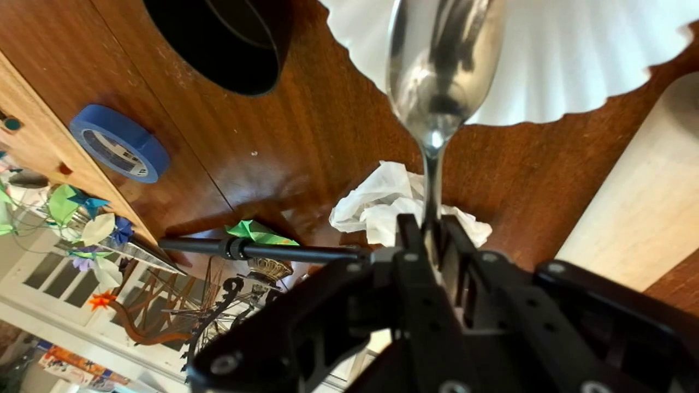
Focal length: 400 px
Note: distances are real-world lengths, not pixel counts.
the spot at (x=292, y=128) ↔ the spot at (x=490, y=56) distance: 23.2 cm
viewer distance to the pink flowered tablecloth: Not in this picture
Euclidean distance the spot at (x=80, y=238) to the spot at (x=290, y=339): 82.2 cm
